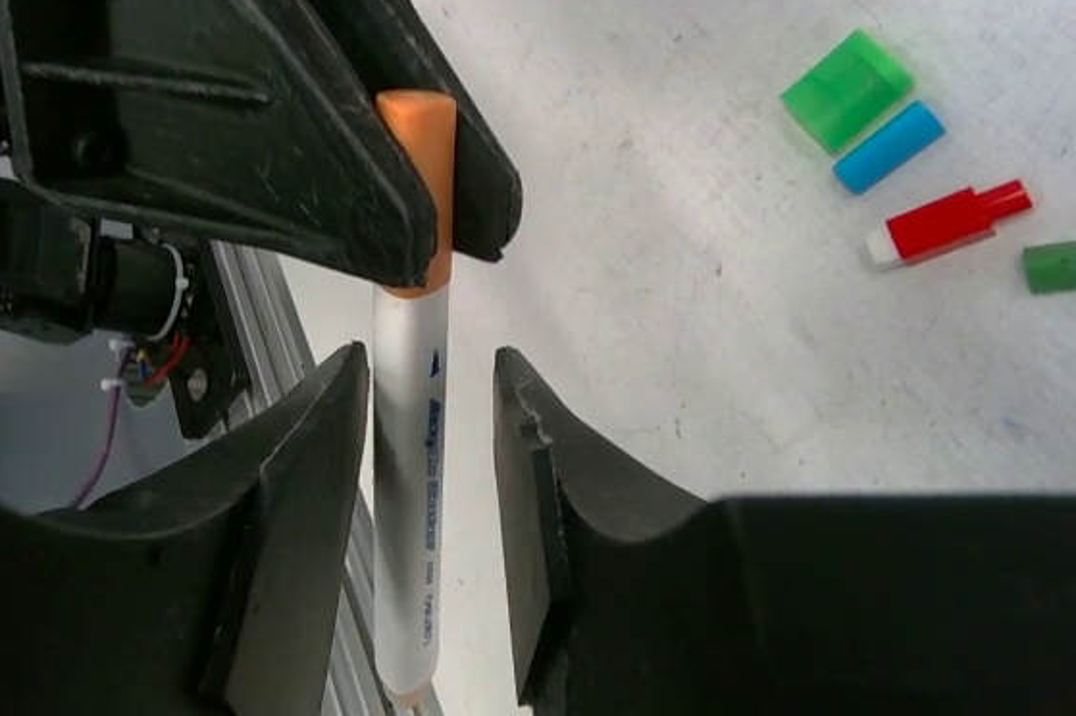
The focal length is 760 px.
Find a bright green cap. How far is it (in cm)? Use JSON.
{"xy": [851, 87], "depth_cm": 23.2}
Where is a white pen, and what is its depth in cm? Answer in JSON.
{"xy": [410, 316], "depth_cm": 12.0}
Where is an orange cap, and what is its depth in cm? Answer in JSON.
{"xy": [418, 116], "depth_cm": 11.0}
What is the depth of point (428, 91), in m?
0.120
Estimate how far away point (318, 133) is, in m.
0.108
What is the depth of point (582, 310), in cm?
30.0
